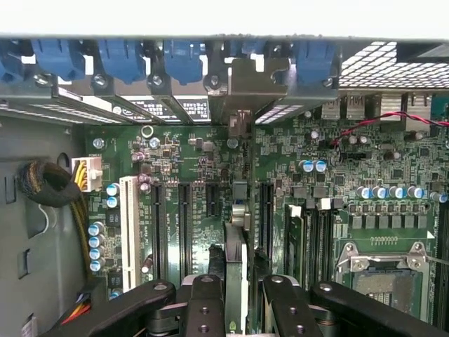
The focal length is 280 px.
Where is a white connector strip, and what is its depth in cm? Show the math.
Pixel: (128, 182)
Opposite edges: (121, 234), (139, 233)
Size in the image = √((139 - 121)² + (234 - 233)²) = 18 px
True size ≈ 1.3 cm
Depth = focal length × true size / size in the image = 280 × 1.3 / 18 = 20.2 cm
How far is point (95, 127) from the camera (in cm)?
20.4
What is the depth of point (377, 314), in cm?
8.1
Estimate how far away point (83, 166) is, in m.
0.183
